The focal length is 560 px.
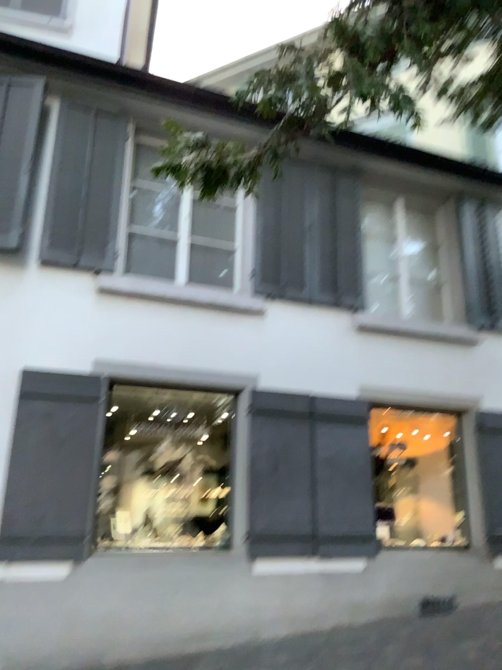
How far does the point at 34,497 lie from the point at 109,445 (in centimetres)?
68

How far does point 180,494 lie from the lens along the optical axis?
4.68 m

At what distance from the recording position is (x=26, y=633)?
3.96 metres

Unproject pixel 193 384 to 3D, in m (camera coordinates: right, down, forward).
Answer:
(-0.50, 0.51, 4.97)

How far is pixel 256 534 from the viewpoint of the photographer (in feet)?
15.6

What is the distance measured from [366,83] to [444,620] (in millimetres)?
4570

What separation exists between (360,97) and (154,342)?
14.1 feet

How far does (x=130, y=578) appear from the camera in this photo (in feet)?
14.4

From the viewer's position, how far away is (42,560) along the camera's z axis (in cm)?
412

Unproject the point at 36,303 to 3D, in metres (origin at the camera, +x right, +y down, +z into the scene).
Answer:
(-1.78, -0.20, 4.65)

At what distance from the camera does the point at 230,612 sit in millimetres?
4480

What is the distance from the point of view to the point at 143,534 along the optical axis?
4477 millimetres

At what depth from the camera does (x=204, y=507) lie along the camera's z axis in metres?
4.72

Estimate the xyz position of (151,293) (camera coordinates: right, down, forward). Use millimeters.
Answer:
(-870, -307, 4938)

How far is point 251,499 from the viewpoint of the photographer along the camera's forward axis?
188 inches

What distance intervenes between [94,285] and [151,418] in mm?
1258
